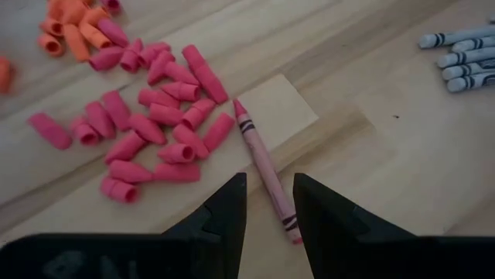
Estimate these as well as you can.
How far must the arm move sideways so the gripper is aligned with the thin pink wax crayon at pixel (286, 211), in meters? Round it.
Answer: About 0.01 meters right, I think.
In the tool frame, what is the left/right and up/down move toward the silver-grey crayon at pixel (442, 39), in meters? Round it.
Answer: Move 0.13 meters right and 0.06 meters up.
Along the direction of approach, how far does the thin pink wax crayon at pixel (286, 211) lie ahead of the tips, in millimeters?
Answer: 20 millimeters.
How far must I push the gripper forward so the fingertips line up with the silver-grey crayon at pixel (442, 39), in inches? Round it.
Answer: Still 4 inches.
